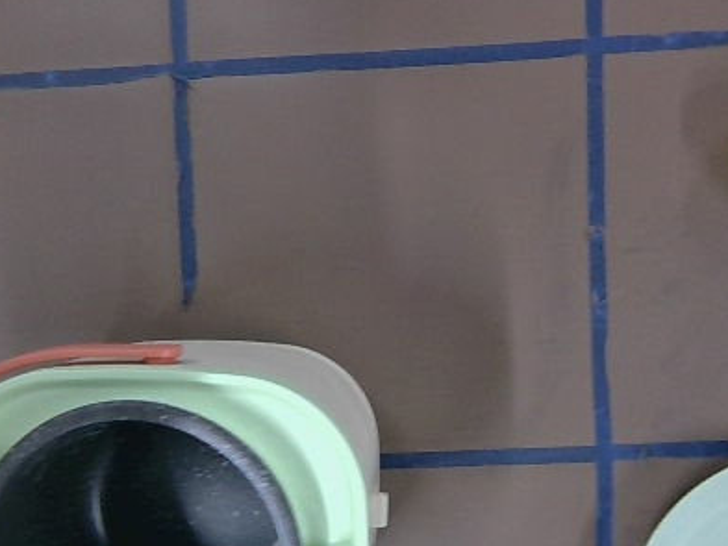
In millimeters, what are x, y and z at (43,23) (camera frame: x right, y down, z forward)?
(-189, -148, 519)

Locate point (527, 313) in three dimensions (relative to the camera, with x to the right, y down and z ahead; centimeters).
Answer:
(9.6, 2.4, 50.1)

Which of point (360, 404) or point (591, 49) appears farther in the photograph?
point (591, 49)

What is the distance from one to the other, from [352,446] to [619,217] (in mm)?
228

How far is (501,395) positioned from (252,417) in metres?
0.20

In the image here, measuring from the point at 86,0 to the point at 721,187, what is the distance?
15.23 inches

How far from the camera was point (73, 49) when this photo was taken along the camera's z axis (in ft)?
1.70

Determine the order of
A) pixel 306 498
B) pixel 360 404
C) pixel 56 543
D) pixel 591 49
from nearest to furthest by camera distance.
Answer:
1. pixel 306 498
2. pixel 56 543
3. pixel 360 404
4. pixel 591 49

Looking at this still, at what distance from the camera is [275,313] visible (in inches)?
20.27

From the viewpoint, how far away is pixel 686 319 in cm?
49.3

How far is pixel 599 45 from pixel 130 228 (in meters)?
0.29

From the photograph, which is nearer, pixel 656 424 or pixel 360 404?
pixel 360 404

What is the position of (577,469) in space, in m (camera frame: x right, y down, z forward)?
(0.127, 0.117, 0.503)

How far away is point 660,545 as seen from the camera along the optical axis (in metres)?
0.48

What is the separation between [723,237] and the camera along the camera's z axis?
488 mm

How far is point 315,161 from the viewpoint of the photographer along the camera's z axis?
1.667 feet

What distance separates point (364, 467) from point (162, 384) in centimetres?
9.4

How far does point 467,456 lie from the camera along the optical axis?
0.51 metres

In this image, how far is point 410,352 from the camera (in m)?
0.51

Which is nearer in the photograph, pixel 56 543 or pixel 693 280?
pixel 56 543

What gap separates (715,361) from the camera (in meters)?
0.49

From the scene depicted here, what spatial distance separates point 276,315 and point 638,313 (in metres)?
0.21

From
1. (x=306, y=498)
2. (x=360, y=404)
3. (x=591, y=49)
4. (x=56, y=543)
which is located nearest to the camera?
(x=306, y=498)
